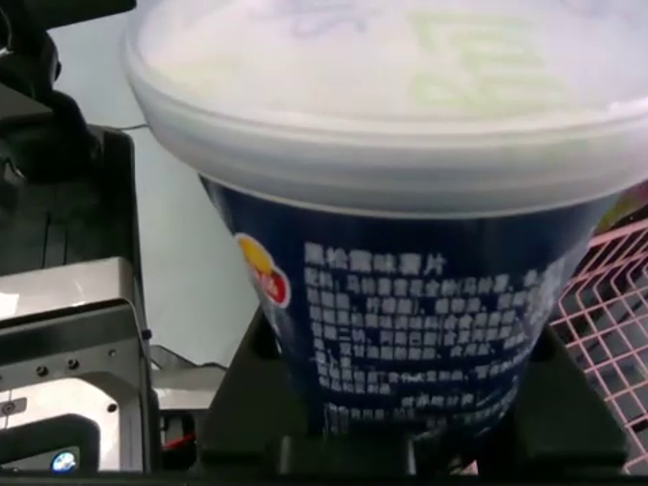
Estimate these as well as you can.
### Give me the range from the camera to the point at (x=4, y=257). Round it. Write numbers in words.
Seventeen inches.

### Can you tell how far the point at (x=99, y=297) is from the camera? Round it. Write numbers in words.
Sixteen inches.

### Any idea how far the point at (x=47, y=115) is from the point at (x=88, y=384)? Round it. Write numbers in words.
Ten inches.

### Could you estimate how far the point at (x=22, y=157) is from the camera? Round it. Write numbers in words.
Eighteen inches.

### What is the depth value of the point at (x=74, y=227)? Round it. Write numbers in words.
Eighteen inches.

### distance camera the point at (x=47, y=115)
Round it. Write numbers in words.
Seventeen inches.

